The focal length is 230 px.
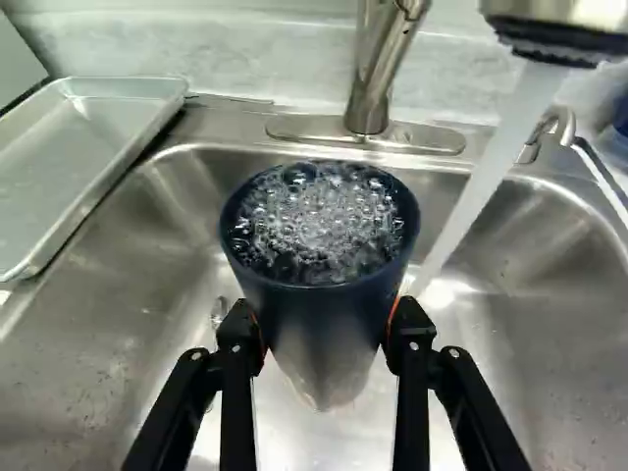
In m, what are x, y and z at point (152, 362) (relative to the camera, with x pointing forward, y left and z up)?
(0.323, 0.237, -0.163)

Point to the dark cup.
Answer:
[321, 304]

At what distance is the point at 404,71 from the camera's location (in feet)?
1.01

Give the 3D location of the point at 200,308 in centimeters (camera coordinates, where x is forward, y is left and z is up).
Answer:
(38.3, 20.0, -10.3)

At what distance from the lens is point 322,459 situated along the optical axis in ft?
0.98

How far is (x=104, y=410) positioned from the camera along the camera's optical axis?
25.5 centimetres

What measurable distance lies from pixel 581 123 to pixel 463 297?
306mm

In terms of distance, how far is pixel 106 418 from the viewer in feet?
0.85

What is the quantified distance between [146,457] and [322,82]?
40.4cm

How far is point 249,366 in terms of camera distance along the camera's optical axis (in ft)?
0.39

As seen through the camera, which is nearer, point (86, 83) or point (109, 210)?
point (109, 210)

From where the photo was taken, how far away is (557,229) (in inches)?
10.92

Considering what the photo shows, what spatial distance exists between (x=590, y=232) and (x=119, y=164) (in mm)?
517

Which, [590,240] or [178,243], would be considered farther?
[178,243]

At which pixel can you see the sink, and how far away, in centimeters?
(549, 382), 26.9 centimeters

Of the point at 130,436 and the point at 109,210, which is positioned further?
the point at 130,436

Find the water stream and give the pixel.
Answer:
[490, 176]

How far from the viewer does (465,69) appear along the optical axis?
0.30 meters

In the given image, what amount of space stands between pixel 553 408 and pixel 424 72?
0.44m

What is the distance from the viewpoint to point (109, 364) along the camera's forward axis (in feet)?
0.85
